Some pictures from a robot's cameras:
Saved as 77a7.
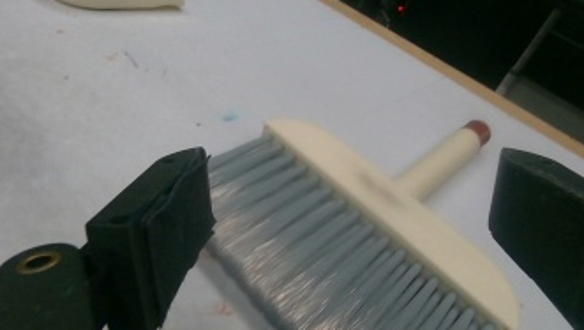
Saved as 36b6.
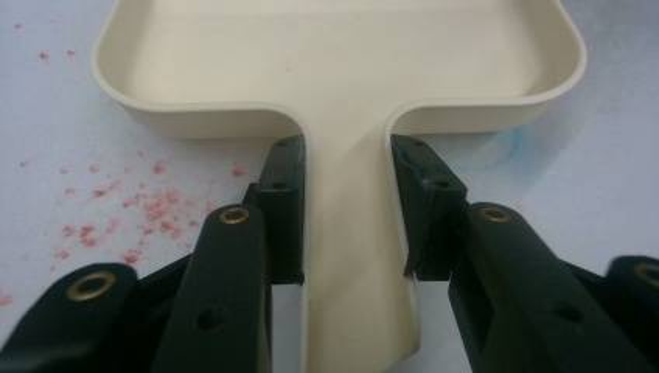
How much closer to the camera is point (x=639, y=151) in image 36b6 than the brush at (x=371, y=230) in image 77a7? 4.7 cm.
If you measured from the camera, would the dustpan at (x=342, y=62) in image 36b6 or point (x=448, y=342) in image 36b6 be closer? Point (x=448, y=342) in image 36b6.
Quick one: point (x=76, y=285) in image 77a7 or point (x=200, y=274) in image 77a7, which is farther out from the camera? Point (x=200, y=274) in image 77a7.
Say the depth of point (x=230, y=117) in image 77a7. 25.4 cm.
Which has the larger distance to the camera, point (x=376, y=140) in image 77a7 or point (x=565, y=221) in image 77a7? Point (x=376, y=140) in image 77a7.
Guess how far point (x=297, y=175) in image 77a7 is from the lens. 20.3 cm.
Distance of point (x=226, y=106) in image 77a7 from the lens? 26.3 cm.
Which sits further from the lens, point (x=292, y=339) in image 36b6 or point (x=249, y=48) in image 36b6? Point (x=249, y=48) in image 36b6.
